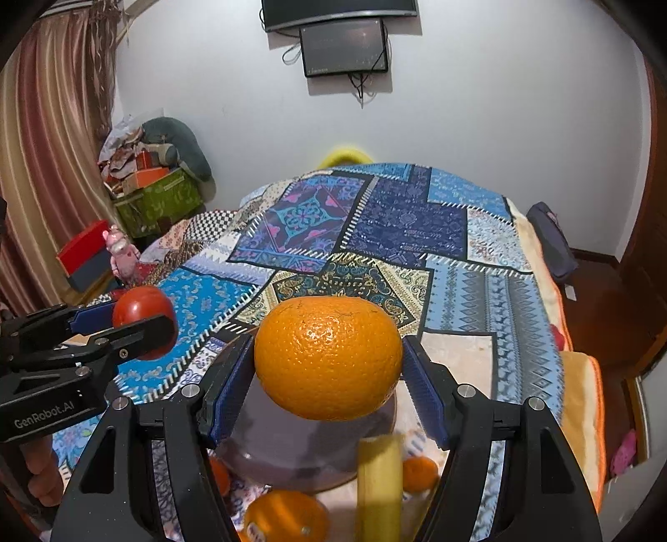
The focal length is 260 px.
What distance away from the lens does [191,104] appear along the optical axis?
1175mm

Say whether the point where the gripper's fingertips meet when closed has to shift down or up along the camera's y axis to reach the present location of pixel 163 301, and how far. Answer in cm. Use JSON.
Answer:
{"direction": "up", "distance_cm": 2.1}

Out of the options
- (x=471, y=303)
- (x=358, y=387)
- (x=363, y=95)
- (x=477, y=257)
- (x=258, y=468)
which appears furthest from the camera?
(x=363, y=95)

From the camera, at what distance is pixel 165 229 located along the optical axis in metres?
1.03

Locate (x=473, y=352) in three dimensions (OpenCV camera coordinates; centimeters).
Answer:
(16.6, 8.6, 24.7)

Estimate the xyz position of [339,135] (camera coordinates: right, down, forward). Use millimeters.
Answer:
(74, -725, 1188)

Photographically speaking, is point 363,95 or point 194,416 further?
point 363,95

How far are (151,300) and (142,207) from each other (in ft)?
4.76

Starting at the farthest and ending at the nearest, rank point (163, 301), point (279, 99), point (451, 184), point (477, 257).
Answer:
point (279, 99) → point (451, 184) → point (477, 257) → point (163, 301)

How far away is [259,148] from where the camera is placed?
4.314 ft

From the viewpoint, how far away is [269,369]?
94mm

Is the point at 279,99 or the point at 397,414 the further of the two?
the point at 279,99

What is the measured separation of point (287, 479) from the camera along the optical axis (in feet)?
0.53

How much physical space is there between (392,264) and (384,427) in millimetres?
246

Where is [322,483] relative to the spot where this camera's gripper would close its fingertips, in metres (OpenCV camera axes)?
(-0.004, 0.130, 0.029)

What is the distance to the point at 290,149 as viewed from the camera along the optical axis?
4.225 feet

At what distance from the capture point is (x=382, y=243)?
0.41m

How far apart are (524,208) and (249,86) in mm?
1703

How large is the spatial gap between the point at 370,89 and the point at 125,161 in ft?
4.96

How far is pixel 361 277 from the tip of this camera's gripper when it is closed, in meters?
0.24

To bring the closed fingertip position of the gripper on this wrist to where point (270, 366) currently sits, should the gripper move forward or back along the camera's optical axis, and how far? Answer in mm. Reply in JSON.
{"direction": "back", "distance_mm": 35}

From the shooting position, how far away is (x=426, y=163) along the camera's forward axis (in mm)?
1173

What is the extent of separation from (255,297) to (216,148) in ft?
4.60

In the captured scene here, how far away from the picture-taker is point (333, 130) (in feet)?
3.86

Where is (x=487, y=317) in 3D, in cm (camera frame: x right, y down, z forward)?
(21.2, 5.3, 28.8)

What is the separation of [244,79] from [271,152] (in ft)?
1.58

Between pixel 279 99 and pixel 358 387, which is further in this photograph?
pixel 279 99
